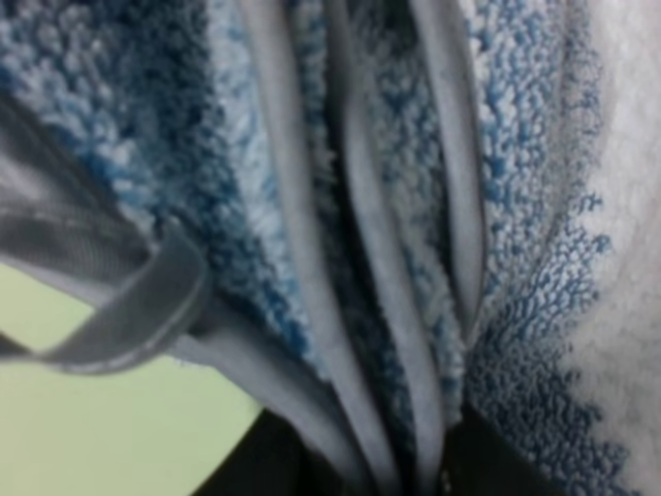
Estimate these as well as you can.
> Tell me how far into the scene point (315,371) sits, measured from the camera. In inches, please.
approx. 3.6 in
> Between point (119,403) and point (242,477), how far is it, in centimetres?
approx. 17.1 cm
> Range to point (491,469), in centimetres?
approx. 8.3 cm
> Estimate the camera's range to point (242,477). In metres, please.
approx. 0.084 m
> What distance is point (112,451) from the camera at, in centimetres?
approx. 24.2 cm
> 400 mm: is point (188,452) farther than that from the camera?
no
